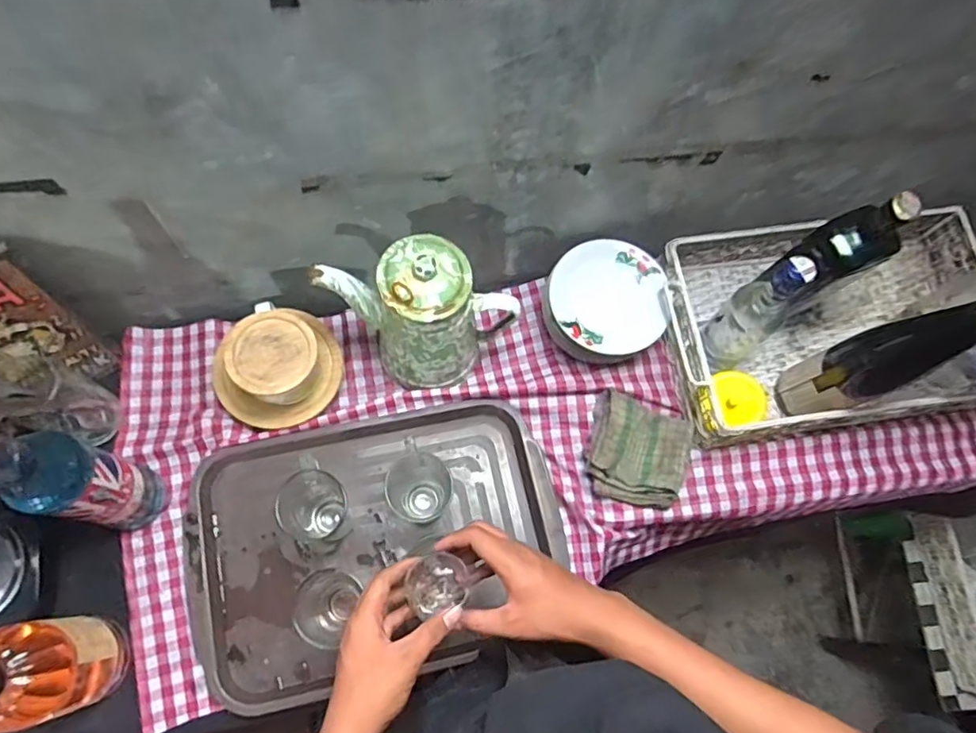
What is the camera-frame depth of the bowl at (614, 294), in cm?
72.4
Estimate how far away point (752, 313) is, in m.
0.63
